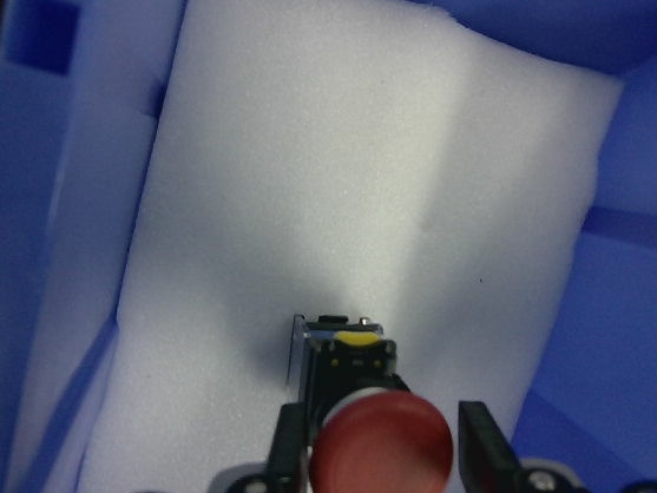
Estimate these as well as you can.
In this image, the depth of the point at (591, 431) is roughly twenty centimetres.
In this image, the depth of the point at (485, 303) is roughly twenty-two centimetres.
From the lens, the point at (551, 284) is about twenty-three centimetres away.
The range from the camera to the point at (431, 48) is twenty centimetres.
